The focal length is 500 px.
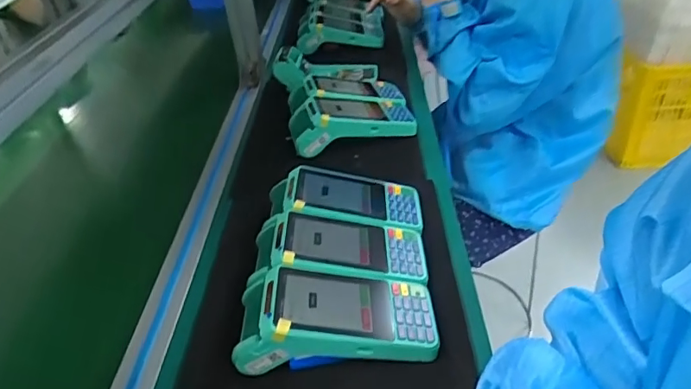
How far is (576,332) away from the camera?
39.0cm

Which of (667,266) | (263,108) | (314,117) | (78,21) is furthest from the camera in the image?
(78,21)

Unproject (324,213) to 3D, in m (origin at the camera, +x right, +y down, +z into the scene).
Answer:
(-0.022, 0.020, 0.516)

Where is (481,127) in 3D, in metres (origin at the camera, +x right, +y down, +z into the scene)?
(0.217, -0.107, 0.801)

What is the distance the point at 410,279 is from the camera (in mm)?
466

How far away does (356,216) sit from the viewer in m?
0.522

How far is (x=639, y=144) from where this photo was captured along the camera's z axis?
1415 millimetres

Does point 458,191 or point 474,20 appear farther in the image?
point 458,191

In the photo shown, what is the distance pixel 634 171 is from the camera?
4.826 ft

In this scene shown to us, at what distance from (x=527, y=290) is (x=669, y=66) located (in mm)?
669

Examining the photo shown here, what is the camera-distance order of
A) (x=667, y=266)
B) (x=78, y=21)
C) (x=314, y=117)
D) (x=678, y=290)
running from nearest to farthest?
(x=678, y=290) < (x=667, y=266) < (x=314, y=117) < (x=78, y=21)

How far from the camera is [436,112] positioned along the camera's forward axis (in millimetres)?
1033

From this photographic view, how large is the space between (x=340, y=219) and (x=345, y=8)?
538 mm

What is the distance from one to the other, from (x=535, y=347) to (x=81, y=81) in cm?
98.6

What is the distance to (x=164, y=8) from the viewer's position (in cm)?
95.9

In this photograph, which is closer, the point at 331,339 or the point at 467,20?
the point at 331,339

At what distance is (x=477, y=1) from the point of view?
68.4cm

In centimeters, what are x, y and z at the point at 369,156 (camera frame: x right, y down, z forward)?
(3.2, -5.1, 67.3)

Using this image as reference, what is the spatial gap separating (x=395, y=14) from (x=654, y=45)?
2.679 feet

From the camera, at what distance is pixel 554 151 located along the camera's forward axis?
82.0 centimetres

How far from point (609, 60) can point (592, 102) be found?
0.234 ft

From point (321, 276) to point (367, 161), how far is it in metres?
0.255

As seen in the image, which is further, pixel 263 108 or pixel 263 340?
pixel 263 108
